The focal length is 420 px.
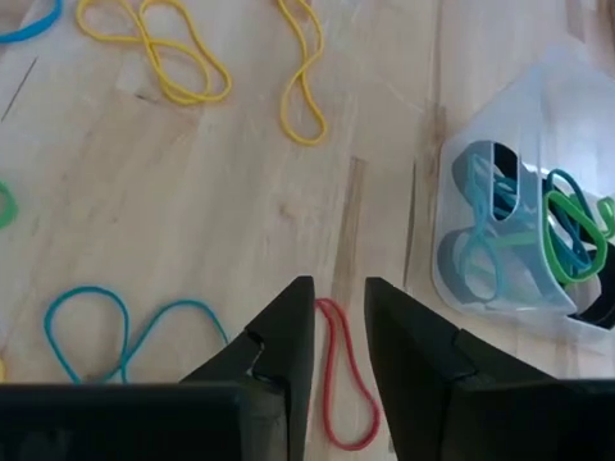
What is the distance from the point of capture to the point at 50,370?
163 millimetres

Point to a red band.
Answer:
(347, 377)

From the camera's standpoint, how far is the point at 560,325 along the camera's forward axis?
256mm

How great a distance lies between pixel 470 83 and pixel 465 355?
288 mm

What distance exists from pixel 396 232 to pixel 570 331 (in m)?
0.133

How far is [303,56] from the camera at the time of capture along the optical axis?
252 mm

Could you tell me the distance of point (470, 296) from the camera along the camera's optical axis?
230 millimetres

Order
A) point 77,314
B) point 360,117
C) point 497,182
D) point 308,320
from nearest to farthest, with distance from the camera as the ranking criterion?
1. point 308,320
2. point 77,314
3. point 497,182
4. point 360,117

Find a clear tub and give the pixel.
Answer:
[542,219]

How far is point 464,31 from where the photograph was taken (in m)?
0.320

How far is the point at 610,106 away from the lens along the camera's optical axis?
0.812 ft

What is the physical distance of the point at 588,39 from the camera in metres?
0.391

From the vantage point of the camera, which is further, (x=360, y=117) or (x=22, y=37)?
(x=360, y=117)

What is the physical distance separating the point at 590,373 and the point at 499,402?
0.289 meters

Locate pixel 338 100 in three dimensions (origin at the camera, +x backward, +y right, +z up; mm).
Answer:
(-254, 19, 79)

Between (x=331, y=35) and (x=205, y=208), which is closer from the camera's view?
(x=205, y=208)

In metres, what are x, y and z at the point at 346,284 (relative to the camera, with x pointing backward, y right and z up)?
(-0.223, 0.021, -0.029)

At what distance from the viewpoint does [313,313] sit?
8.5cm

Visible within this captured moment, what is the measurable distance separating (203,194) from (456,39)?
0.234 metres
